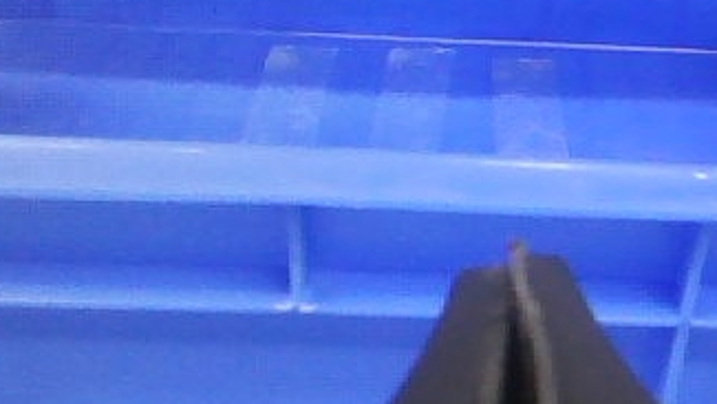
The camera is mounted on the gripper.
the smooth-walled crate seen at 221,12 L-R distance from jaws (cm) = left: 13
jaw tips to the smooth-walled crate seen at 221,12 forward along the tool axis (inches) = 15
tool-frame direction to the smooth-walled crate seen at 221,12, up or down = down
